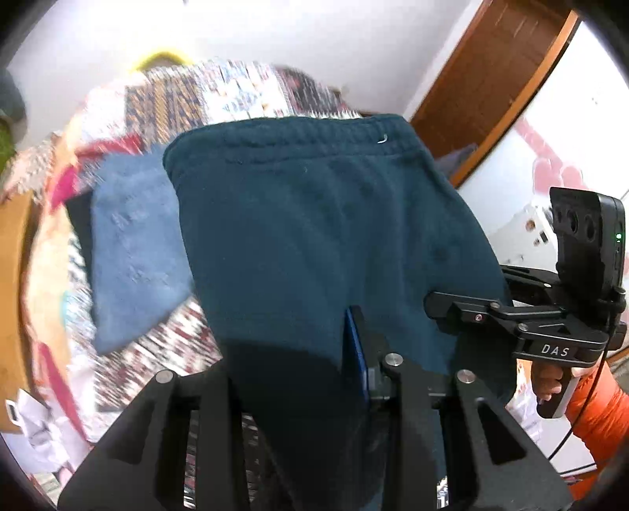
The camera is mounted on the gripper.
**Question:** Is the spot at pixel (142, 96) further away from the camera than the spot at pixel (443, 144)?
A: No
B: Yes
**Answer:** A

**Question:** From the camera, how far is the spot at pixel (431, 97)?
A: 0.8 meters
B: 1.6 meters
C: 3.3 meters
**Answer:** B

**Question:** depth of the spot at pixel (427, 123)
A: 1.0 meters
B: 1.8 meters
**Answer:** B

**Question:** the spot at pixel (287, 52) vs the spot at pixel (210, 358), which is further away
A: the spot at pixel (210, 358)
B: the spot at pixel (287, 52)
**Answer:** B

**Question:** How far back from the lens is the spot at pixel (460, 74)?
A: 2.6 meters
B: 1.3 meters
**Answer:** B

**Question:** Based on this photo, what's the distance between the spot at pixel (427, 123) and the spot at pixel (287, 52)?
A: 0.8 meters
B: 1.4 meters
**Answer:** B

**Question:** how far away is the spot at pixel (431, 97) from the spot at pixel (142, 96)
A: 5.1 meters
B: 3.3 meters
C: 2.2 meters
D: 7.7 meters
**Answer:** C

